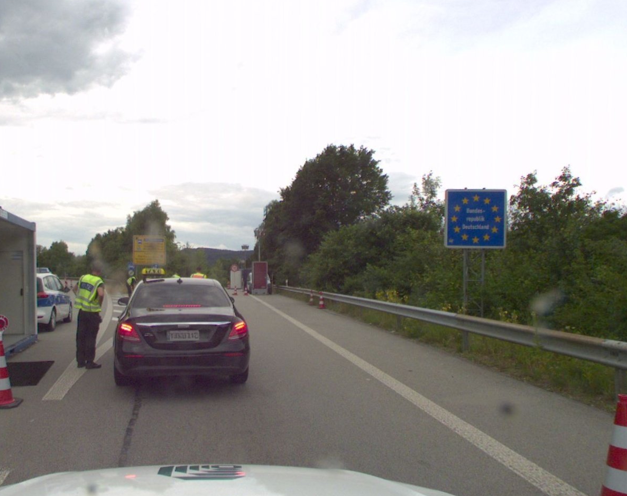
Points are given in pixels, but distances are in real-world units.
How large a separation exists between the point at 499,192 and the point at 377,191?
3374cm

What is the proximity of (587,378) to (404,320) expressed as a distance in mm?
7086

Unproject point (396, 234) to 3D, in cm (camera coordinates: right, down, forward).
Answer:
(354, -59, 2545)

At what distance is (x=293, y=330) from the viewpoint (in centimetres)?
1397

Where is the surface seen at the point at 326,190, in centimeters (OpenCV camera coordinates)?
(70, -471, 4498)

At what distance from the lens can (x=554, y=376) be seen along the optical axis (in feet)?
25.3

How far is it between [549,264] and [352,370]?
7.50 meters

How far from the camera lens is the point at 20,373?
17.8 feet

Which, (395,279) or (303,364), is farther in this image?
(395,279)

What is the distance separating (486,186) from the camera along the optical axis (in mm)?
14934

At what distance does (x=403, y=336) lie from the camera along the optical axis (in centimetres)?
1340

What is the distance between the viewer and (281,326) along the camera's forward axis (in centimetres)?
1478

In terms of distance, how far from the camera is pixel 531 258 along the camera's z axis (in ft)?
50.1

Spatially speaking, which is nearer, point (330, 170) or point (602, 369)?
point (602, 369)

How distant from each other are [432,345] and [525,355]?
2865 millimetres

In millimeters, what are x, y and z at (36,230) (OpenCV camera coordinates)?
(-6652, -442, 11255)

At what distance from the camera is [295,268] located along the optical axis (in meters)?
46.5

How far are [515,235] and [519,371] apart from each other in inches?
319

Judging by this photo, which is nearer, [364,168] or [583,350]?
[583,350]

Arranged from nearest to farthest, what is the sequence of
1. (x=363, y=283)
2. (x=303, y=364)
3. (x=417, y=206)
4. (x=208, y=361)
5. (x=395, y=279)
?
1. (x=208, y=361)
2. (x=303, y=364)
3. (x=395, y=279)
4. (x=363, y=283)
5. (x=417, y=206)

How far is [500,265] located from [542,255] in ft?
7.68

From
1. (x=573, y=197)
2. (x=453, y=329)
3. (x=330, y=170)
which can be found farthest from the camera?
(x=330, y=170)

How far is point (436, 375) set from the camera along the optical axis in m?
8.14
